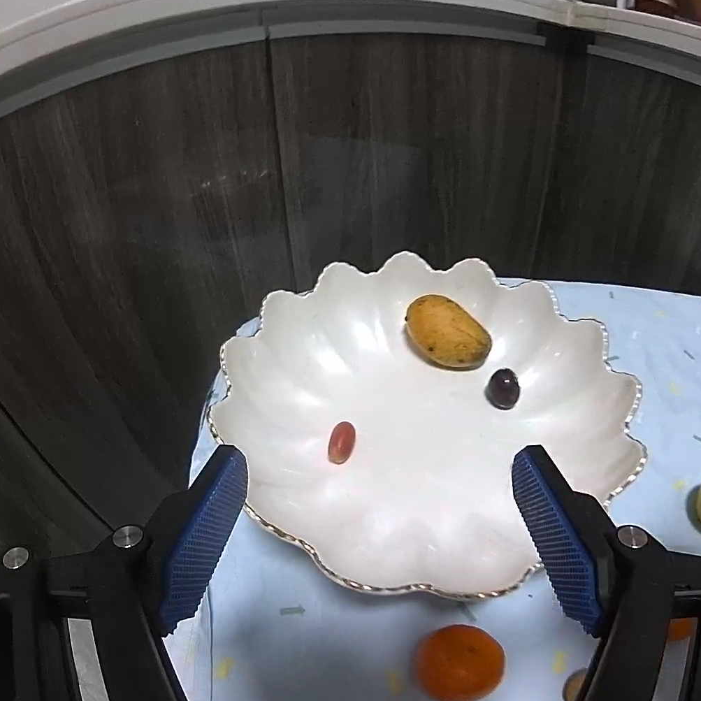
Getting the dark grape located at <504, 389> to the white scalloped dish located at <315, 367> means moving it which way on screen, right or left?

Left.

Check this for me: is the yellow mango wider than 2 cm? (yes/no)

Yes.

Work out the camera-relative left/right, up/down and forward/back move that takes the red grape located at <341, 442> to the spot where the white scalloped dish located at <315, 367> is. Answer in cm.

Left 2.5 cm, then up 4.7 cm, then forward 5.5 cm.

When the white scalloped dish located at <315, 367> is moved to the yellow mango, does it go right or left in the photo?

Right.

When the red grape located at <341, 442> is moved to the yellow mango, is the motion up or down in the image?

Up.

